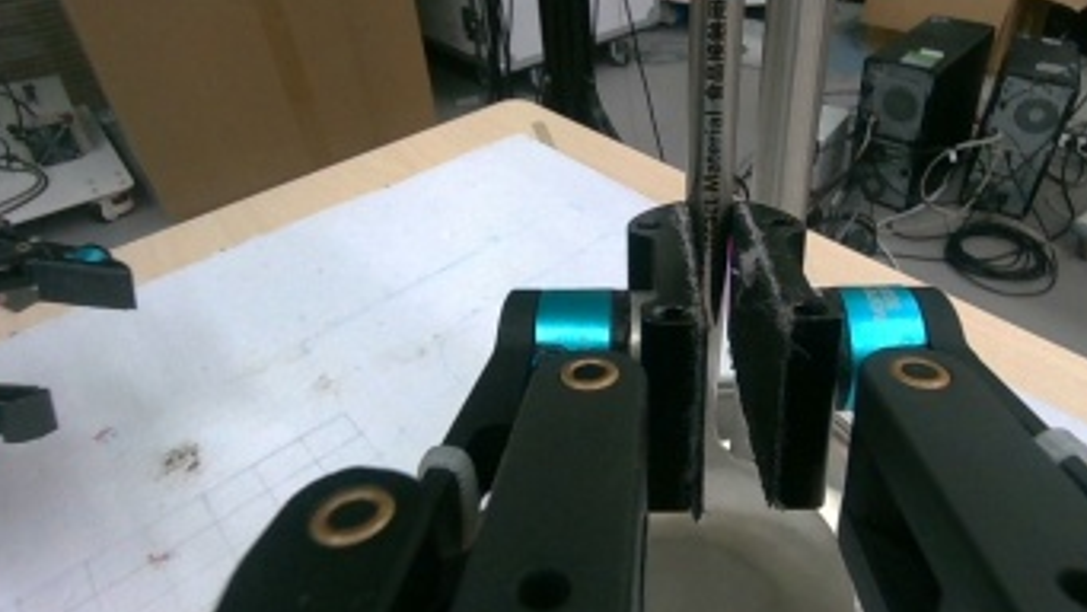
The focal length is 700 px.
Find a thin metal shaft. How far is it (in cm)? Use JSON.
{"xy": [795, 11], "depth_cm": 18.4}
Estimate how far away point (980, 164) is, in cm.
160.9
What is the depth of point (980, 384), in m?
0.067
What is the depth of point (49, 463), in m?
0.346
